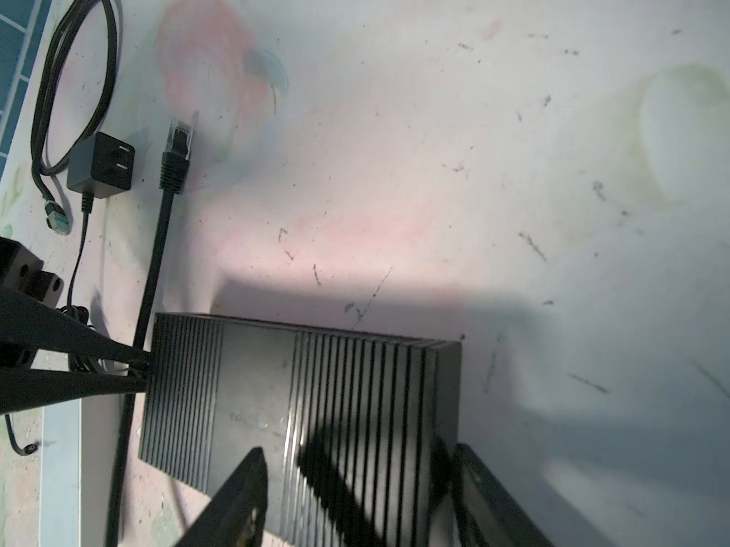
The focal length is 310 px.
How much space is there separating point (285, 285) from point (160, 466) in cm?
9.0

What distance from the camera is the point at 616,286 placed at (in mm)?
89

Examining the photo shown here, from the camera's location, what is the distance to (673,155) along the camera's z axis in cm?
8.8

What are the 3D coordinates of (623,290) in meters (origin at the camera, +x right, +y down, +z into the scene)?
(0.071, 0.004, 0.088)

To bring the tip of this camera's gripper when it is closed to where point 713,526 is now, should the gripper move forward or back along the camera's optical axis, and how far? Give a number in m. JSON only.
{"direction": "back", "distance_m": 0.019}

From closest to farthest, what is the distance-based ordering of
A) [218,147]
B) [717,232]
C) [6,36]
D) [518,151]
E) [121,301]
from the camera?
[717,232], [518,151], [218,147], [121,301], [6,36]

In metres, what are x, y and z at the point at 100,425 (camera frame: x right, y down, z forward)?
(-0.174, 0.093, 0.190)

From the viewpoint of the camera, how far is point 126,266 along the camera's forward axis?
229mm

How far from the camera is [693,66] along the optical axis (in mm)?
89

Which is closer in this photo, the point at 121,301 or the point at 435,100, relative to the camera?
the point at 435,100

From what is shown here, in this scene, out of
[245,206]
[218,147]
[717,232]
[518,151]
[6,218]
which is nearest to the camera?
[717,232]

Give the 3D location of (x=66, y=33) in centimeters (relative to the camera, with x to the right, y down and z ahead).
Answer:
(-34.8, -26.2, 35.5)

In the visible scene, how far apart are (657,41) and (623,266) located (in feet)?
0.20

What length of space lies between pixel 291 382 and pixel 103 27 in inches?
16.59

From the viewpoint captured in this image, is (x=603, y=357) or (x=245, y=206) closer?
(x=603, y=357)

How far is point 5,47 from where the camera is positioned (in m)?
0.46

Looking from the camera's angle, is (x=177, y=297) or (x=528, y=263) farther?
(x=177, y=297)

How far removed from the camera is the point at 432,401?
79 mm

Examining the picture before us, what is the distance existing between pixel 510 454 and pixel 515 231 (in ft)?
0.21

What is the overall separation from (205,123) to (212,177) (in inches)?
1.55

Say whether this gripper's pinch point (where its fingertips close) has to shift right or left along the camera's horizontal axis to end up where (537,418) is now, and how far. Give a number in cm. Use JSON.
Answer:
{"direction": "right", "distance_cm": 5.6}

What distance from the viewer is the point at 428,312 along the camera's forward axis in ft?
0.37

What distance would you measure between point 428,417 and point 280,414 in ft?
0.16

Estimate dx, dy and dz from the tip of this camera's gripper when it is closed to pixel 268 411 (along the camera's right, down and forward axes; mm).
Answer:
(-28, -10, 9)

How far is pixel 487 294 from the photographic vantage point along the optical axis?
0.10m

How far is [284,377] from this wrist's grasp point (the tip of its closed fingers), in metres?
0.03

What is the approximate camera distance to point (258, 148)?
171 millimetres
